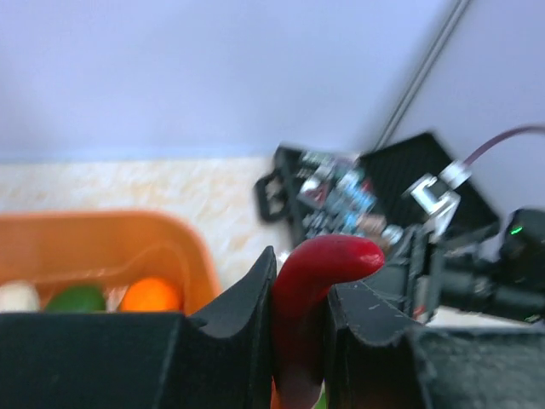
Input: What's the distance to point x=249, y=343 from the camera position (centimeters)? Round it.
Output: Point x=249, y=343 sits about 8cm away.
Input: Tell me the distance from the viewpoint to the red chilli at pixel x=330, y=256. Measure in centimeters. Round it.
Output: About 9cm.
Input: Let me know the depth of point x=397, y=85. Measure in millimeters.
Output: About 996mm.
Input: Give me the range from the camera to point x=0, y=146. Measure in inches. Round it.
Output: Roughly 27in.
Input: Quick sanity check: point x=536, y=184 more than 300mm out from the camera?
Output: yep
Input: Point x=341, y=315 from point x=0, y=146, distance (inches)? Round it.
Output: My estimate is 31in.
